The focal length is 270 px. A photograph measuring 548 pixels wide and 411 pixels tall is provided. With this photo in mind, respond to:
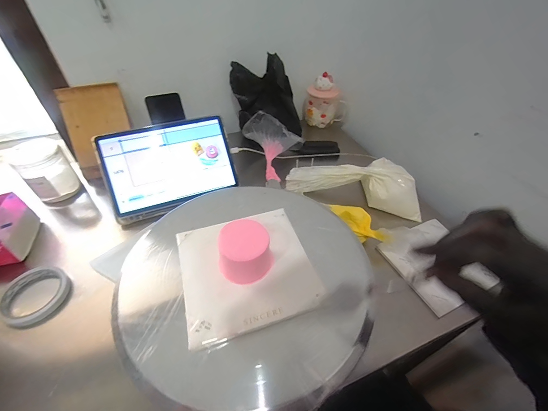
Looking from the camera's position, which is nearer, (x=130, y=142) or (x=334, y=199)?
(x=130, y=142)

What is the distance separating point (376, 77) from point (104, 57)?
0.60m

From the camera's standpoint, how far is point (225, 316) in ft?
0.89

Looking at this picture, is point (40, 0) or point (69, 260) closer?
point (40, 0)

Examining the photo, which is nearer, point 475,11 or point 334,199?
point 475,11

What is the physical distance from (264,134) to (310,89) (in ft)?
0.78

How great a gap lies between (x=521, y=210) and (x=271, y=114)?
1.758 feet

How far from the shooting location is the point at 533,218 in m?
0.48

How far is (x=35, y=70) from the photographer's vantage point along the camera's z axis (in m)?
0.61

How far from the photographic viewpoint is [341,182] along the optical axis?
0.58 metres

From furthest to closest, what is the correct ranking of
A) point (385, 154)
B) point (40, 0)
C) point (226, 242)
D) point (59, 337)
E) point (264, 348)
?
1. point (385, 154)
2. point (59, 337)
3. point (40, 0)
4. point (226, 242)
5. point (264, 348)

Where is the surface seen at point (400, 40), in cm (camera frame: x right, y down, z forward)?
(22.0, -28.7, 46.5)

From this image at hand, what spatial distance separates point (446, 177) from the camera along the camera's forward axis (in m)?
0.59

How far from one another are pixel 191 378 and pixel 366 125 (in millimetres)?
703

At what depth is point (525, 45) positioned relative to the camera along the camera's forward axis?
0.841 ft

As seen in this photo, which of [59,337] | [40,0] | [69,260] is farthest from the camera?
[69,260]

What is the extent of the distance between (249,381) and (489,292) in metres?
0.21

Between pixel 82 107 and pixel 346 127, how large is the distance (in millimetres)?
686

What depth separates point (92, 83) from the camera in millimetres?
600

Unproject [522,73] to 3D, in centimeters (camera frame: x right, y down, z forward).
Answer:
(26.6, -14.1, 28.7)

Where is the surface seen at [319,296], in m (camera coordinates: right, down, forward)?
(0.049, 0.098, 0.289)

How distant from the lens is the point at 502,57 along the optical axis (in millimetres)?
296

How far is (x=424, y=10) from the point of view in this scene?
1.266ft
